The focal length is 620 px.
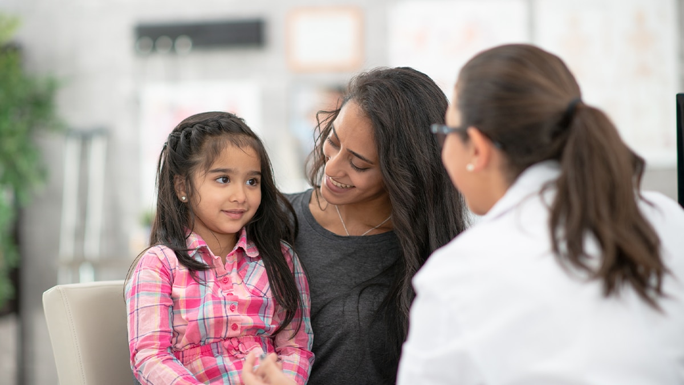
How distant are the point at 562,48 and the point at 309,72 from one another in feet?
5.48

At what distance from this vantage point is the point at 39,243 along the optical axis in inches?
171

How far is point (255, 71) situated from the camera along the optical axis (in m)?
4.21

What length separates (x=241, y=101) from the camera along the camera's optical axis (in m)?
4.21

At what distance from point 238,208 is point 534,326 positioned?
0.84 metres

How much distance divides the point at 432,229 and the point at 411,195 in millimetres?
96

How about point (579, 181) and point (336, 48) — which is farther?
point (336, 48)

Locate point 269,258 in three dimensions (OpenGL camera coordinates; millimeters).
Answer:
(-180, -163, -1539)

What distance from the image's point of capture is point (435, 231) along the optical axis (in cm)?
150

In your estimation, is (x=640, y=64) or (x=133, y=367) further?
(x=640, y=64)

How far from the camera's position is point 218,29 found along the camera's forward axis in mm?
4180

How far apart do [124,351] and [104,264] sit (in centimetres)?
247

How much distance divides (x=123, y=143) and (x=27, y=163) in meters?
0.66

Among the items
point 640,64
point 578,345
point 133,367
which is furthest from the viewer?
point 640,64

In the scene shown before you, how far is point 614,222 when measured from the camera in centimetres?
86

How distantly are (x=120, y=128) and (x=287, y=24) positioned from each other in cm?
136

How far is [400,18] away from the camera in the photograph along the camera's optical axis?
13.5 ft

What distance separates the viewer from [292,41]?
420cm

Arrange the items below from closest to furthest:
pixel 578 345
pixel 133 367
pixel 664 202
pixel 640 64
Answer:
1. pixel 578 345
2. pixel 664 202
3. pixel 133 367
4. pixel 640 64

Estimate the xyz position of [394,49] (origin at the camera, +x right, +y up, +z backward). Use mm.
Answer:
(353, 958, -4141)

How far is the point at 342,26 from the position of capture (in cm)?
416

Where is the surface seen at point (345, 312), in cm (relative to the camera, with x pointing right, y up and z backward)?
(1, -30, -156)
